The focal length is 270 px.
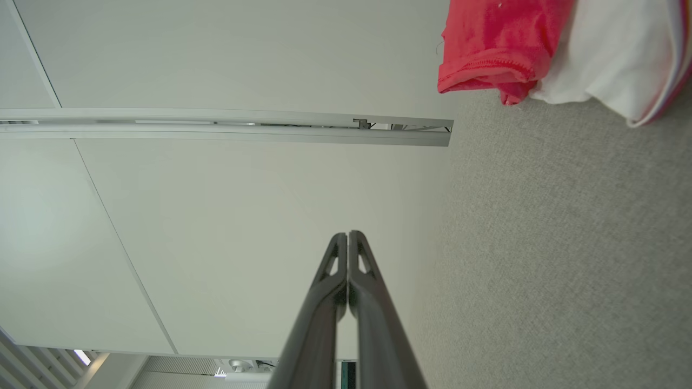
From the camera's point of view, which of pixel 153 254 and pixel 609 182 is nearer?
pixel 609 182

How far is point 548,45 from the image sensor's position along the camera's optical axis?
0.138m

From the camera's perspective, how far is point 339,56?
0.608m

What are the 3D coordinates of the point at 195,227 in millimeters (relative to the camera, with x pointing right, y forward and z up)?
(-470, 836, -38)

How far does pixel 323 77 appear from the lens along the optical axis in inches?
24.89

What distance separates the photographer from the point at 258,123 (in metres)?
0.699

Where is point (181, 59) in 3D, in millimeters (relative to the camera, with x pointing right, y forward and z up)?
(-389, 622, 370)

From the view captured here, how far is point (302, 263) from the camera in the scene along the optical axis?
35.36 inches

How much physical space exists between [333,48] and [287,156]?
0.937 feet

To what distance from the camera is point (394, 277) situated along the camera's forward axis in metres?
0.919

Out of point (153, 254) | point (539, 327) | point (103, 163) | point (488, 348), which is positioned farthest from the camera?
point (153, 254)

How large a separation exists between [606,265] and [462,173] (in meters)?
0.204

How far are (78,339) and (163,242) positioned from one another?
2.494ft

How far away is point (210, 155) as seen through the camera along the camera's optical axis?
729 millimetres

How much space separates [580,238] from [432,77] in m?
0.578

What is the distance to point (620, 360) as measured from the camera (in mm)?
129

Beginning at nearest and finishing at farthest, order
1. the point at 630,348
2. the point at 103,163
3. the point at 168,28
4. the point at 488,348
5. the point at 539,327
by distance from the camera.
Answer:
the point at 630,348 < the point at 539,327 < the point at 488,348 < the point at 168,28 < the point at 103,163

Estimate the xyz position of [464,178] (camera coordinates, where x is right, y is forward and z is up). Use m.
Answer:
(0.143, 0.320, 0.045)

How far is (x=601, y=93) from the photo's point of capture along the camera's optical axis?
4.43 inches

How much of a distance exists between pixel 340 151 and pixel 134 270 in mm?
838

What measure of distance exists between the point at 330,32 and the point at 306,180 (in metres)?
0.362

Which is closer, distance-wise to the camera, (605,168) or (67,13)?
(605,168)
